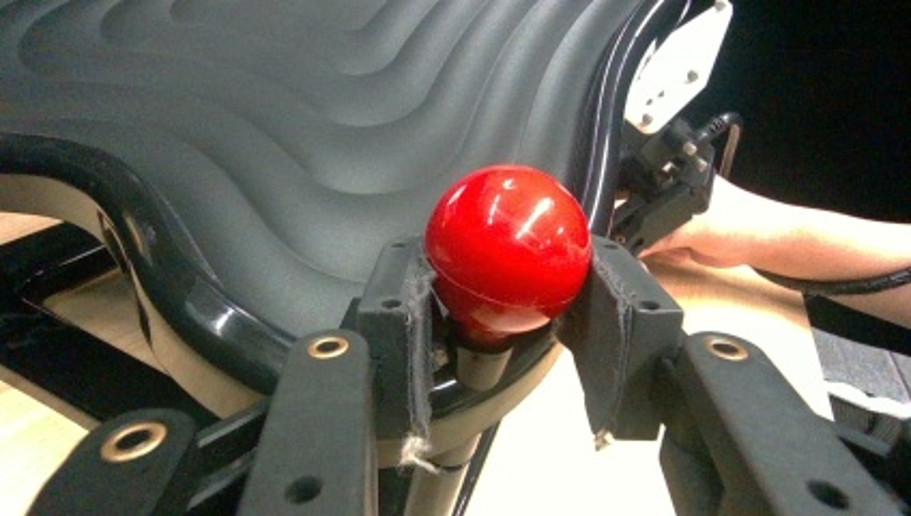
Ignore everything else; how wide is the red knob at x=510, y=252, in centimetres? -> ~3.0 cm
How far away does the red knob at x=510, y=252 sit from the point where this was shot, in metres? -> ~0.084 m
